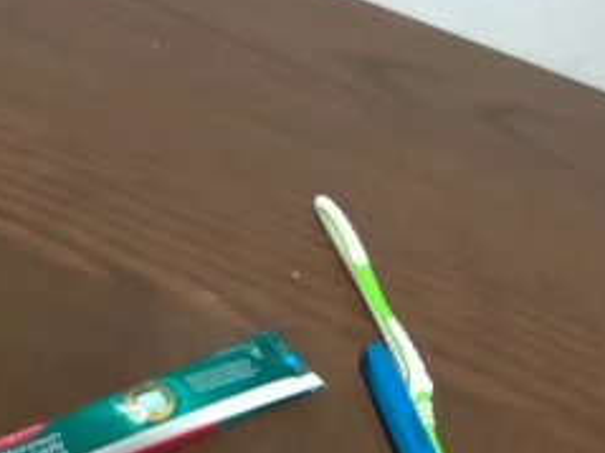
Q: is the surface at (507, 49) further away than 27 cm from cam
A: yes
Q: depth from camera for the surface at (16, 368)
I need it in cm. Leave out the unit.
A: 28.5
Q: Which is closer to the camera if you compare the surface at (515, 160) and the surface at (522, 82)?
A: surface at (515, 160)
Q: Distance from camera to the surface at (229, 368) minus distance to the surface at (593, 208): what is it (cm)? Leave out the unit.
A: -17.3
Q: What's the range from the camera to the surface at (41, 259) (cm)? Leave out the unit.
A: 32.5
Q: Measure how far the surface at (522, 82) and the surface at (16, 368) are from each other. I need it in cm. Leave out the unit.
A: 40.9
